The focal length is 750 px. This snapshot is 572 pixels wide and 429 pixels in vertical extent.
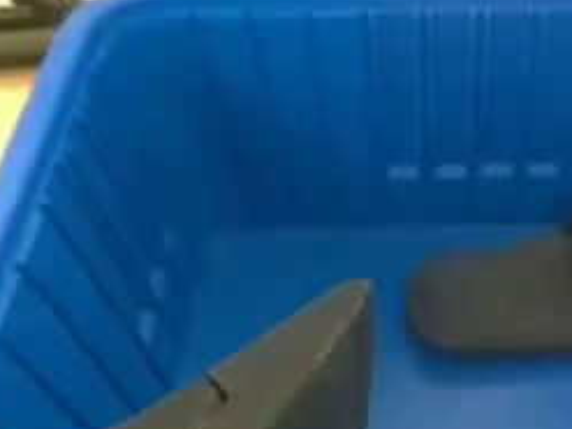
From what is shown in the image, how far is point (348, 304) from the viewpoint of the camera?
0.10 m

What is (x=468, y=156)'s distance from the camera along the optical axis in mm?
480

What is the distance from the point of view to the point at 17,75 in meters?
0.77

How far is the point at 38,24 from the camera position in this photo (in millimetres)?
760

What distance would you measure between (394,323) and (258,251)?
0.376 ft

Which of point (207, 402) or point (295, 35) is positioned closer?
point (207, 402)

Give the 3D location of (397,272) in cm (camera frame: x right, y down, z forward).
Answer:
(7.8, 4.0, 51.6)

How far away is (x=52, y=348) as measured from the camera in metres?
0.37

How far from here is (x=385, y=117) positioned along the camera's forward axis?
0.47m

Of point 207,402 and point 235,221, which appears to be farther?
point 235,221

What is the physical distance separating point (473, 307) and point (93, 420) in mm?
230

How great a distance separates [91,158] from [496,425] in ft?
0.90

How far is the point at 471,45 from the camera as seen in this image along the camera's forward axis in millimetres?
419

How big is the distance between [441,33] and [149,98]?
171 mm

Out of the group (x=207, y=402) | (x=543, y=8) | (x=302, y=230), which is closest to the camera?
(x=207, y=402)

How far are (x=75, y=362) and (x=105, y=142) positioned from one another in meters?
0.11

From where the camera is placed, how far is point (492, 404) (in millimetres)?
448

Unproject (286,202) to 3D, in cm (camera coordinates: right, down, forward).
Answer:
(0.2, -0.8, 53.7)

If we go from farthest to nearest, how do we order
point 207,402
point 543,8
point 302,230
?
point 302,230, point 543,8, point 207,402

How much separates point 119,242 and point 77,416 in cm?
9.5

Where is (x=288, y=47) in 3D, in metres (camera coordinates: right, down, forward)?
(0.003, -0.097, 0.443)

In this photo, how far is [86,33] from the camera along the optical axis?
41.9 cm

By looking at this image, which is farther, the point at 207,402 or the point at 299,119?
the point at 299,119
